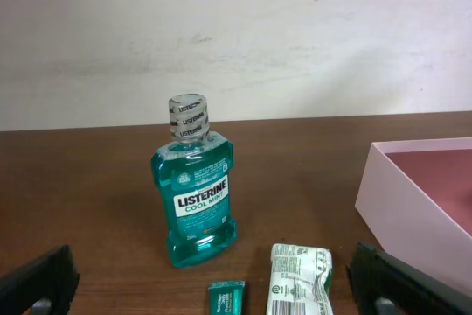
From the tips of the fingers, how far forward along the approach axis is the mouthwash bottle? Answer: 14.1 centimeters
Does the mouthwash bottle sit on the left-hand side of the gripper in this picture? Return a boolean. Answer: True
